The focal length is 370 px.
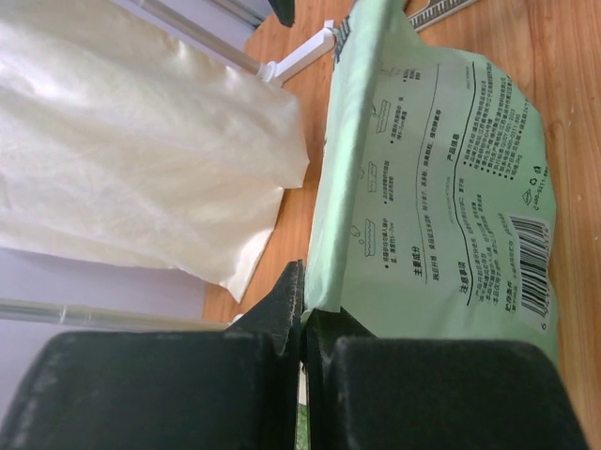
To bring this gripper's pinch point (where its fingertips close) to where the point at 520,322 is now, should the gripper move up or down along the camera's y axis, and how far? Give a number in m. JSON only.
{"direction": "down", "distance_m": 0.033}

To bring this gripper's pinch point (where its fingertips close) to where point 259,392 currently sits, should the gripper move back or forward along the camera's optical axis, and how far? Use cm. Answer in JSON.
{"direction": "back", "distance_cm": 11.3}

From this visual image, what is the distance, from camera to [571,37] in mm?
291

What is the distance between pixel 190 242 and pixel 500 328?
481 mm

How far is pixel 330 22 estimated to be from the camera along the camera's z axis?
1.809 ft

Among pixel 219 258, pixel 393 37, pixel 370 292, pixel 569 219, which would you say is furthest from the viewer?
pixel 219 258

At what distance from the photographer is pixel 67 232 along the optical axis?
525mm

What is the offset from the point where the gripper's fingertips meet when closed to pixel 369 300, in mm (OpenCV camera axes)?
(30, 15, 21)

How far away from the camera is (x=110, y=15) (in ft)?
1.218

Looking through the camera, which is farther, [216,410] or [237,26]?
[237,26]

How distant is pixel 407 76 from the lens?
23.6cm

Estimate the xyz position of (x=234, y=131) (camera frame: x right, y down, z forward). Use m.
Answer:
(-0.084, -0.113, 0.429)

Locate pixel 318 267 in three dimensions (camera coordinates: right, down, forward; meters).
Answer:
(0.003, 0.011, 0.099)

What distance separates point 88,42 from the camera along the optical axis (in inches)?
14.39

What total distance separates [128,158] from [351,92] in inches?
16.49

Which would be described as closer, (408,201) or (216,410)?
(216,410)

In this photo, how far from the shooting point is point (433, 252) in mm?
195

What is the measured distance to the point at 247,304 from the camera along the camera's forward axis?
0.609m

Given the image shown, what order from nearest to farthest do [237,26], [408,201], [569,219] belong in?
[408,201] → [569,219] → [237,26]

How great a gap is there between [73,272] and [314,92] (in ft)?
1.659

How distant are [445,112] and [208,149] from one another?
0.918ft

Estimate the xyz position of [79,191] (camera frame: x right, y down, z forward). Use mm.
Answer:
(-298, -48, 476)

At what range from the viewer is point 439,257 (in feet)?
0.637

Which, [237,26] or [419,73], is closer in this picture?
[419,73]

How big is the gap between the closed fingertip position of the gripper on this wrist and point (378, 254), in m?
0.051

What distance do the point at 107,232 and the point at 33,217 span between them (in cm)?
9.2

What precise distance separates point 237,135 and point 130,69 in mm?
128
